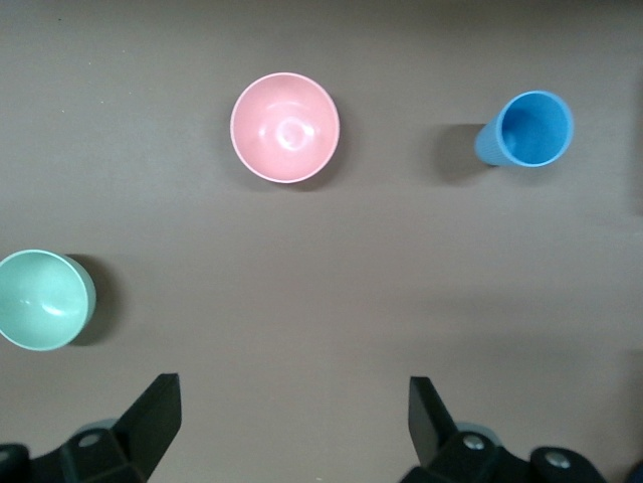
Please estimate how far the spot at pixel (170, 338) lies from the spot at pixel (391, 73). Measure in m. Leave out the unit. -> 0.483
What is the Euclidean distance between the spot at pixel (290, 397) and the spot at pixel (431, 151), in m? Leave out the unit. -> 0.400
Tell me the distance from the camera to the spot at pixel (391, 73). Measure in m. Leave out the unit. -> 0.527
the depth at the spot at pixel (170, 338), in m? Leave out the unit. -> 0.557
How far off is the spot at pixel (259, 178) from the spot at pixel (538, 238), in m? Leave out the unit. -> 0.396
